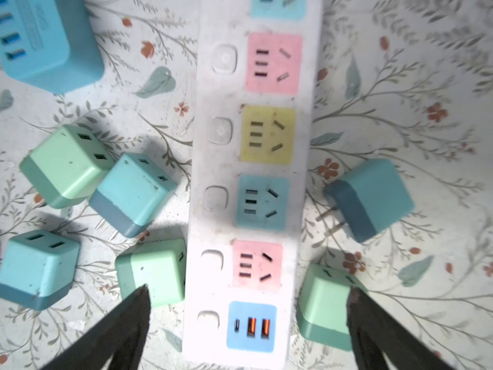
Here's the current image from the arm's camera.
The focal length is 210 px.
[request] If you slide a sheet of paper up over the printed photo from its bottom edge, which of the green plug or the white strip gets hidden first?
(1) the white strip (2) the green plug
[reply] (2)
[request] To drag a cursor across this photo from the white strip to the green plug, which way would you move the mouse, left or right?
(1) right (2) left
[reply] (1)
[request] If a robot asked for the item further left, in the camera's view, chose wrongly, which did it take, the green plug or the white strip?
(1) the white strip (2) the green plug
[reply] (2)
